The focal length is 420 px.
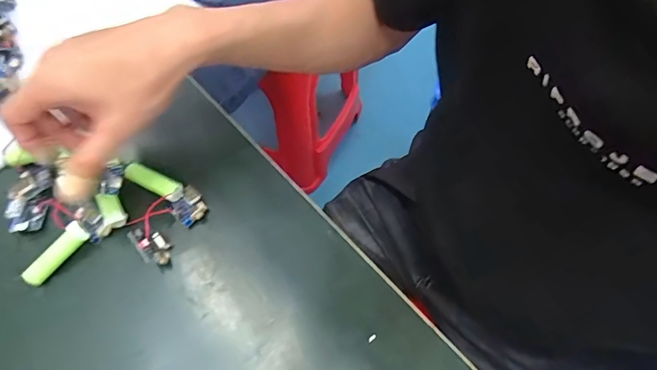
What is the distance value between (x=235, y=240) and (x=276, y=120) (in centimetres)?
69.7

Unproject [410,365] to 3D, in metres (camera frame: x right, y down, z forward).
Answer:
(0.057, 0.126, 0.295)

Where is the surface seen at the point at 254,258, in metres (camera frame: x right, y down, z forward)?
(-0.057, 0.056, 0.325)

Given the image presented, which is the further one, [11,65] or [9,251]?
[11,65]

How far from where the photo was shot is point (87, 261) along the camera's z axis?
12.73 inches

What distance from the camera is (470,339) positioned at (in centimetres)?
47.4

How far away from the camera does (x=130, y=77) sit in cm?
26.3

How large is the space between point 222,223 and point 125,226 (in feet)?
0.245

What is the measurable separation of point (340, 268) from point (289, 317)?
0.053 metres

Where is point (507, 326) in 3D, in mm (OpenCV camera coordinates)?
(183, 145, 433)

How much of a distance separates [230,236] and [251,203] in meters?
0.032

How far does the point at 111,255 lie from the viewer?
325 millimetres

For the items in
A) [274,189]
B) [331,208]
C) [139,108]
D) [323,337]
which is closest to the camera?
[139,108]

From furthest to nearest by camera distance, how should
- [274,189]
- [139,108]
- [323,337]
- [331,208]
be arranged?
[331,208]
[274,189]
[323,337]
[139,108]

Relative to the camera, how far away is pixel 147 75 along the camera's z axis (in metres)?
0.267

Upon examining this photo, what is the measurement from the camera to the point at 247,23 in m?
0.319

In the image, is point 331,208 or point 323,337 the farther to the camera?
point 331,208

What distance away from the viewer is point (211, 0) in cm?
58.1

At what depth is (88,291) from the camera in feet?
1.024

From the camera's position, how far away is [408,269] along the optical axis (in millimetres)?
510

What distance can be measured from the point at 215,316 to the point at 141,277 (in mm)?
66

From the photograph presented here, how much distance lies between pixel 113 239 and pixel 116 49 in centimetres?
14.5

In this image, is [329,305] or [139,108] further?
[329,305]
